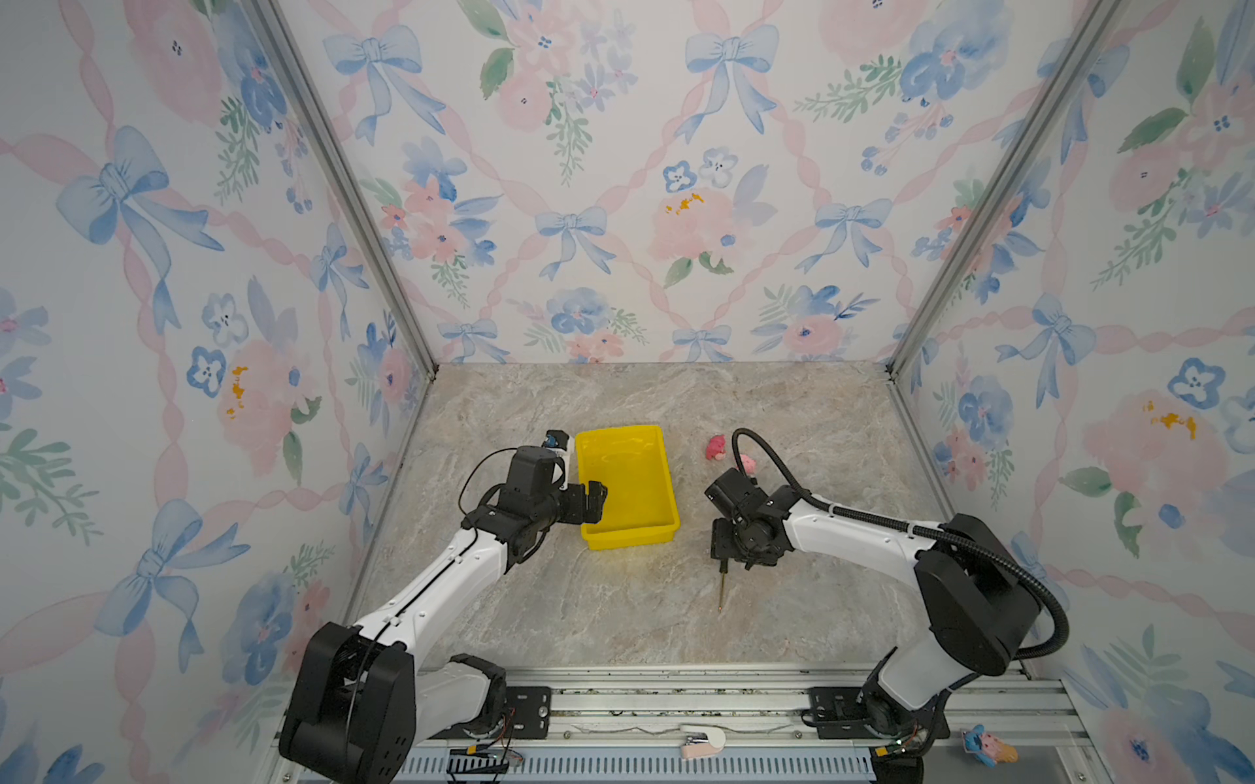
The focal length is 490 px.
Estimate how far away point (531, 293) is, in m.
1.100
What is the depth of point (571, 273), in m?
1.064
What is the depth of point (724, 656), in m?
0.812
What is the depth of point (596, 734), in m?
0.742
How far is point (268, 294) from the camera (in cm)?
70.5
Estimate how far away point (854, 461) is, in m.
1.051
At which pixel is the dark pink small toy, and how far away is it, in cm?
(716, 449), 103.0 cm
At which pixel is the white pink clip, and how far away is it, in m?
(702, 741), 0.717 m
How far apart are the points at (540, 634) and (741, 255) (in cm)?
83.1
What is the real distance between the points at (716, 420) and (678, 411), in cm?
9.1
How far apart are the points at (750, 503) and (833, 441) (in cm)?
46.8
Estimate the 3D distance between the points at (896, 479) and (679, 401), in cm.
49.4
